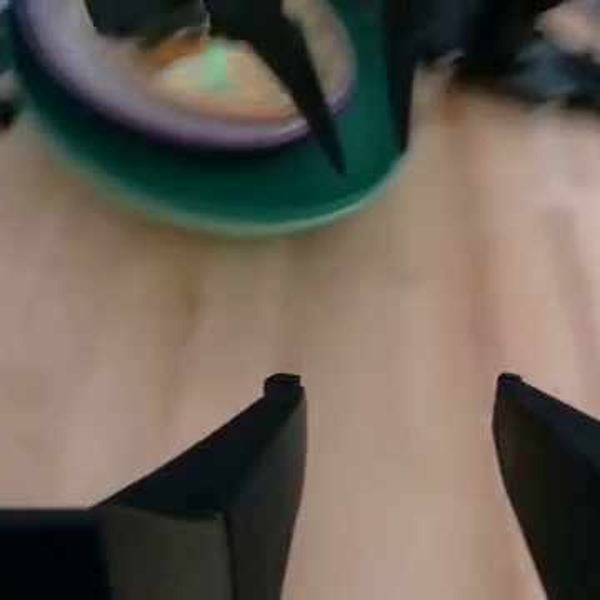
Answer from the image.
Left or right of the claw is the large dark green plate located at x=212, y=185? Return JSON.
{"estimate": "left"}

For alignment with the large dark green plate located at x=212, y=185, how much vertical motion in the tool frame does the gripper need (cm)? Round it. Return JSON. Positive means down.
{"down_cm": -1}

depth of the large dark green plate located at x=212, y=185
Use cm. Round it. Return JSON.
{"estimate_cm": 30}

